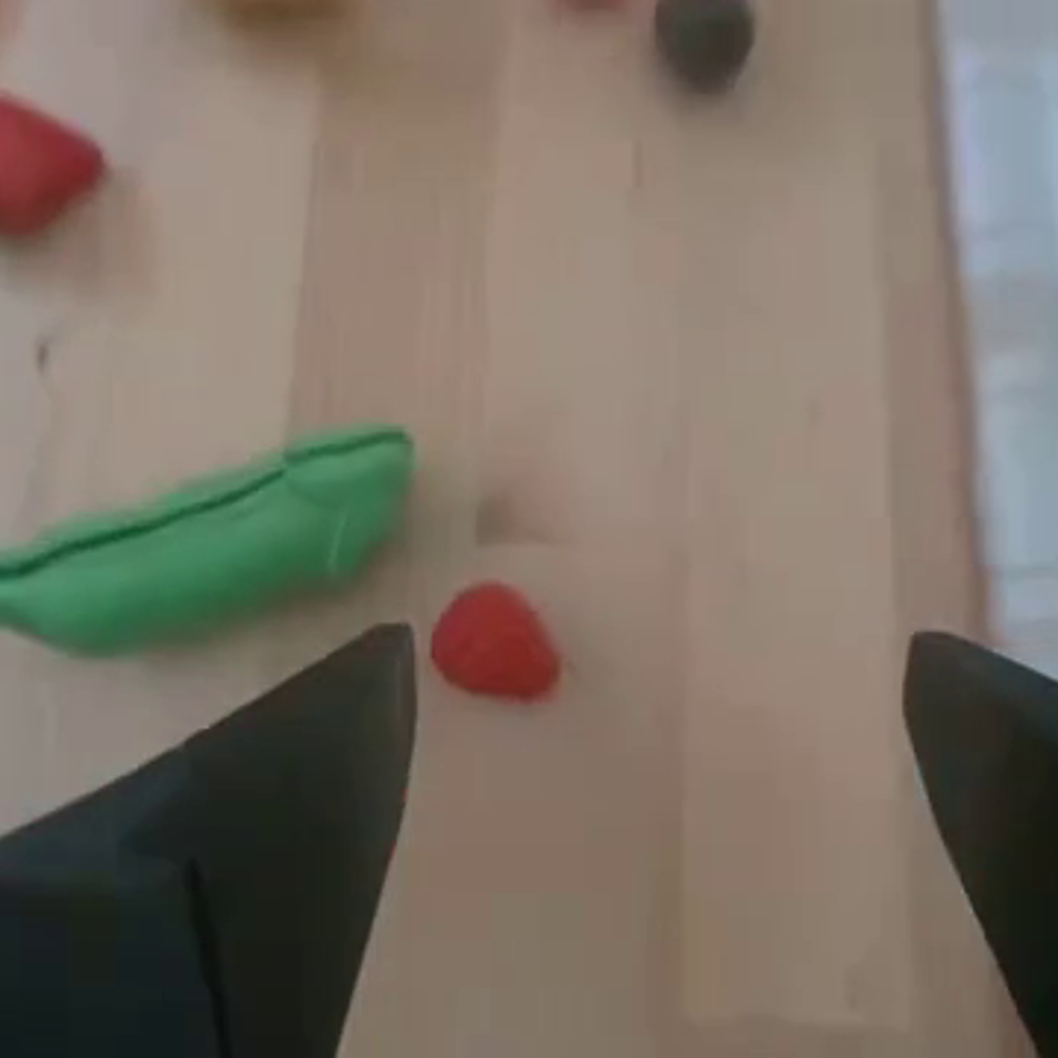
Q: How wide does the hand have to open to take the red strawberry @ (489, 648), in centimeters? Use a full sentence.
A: The real width of the red strawberry @ (489, 648) is roughly 2.7 cm.
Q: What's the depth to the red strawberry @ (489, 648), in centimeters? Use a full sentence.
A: The distance from the camera to the red strawberry @ (489, 648) is 19.9 cm.
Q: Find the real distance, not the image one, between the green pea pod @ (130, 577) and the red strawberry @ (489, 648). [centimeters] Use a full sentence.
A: The distance from the green pea pod @ (130, 577) to the red strawberry @ (489, 648) is 7.6 cm.
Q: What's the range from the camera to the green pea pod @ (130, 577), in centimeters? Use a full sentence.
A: The depth of the green pea pod @ (130, 577) is 19.7 cm.
